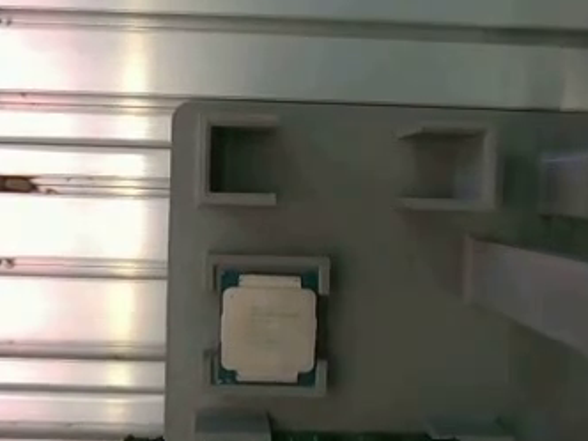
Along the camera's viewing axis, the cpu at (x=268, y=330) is 13 in out.
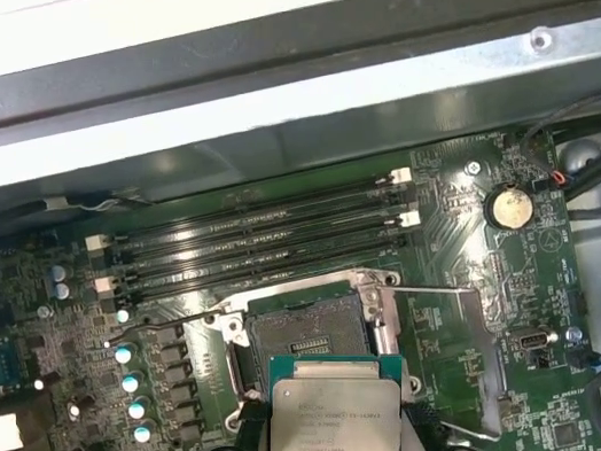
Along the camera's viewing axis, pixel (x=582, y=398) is 9 in out.
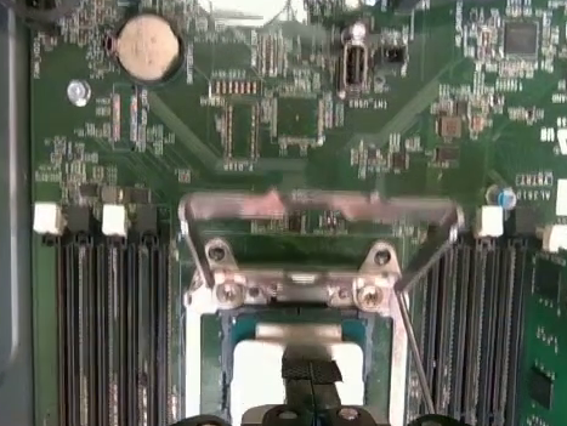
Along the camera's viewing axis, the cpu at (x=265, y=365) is 6 in out.
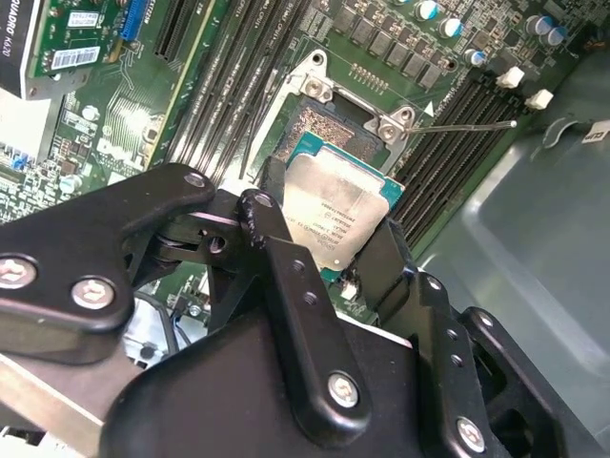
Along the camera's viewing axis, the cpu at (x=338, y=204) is 5 in out.
